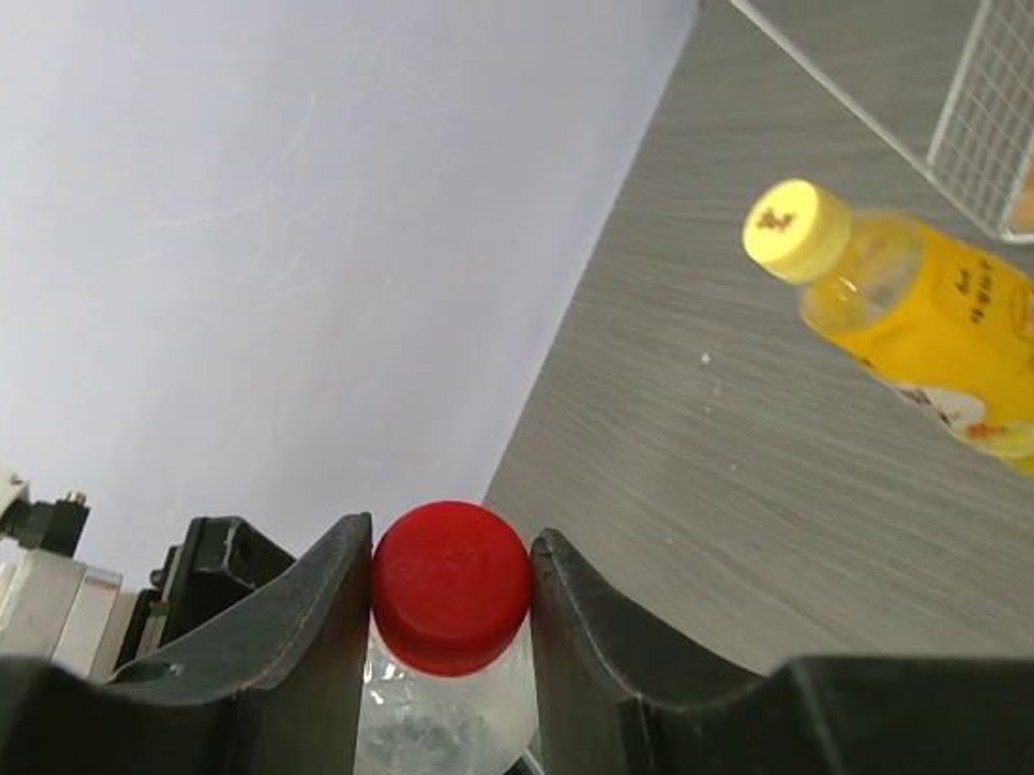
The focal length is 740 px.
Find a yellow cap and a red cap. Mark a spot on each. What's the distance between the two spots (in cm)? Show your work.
Yellow cap: pixel (796, 229), depth ≈ 23.7 cm
Red cap: pixel (451, 563), depth ≈ 13.5 cm
Offset in the image plane ≈ 14.4 cm
Depth offset = 23.7 - 13.5 = 10.2 cm
Straight-line distance = √(offset in the image plane² + depth offset²) = √(14.4² + 10.2²) = 17.6 cm
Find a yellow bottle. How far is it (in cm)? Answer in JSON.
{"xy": [952, 327], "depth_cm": 25.5}
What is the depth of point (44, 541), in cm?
18.2
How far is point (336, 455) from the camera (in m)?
0.789
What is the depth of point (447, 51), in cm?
68.9
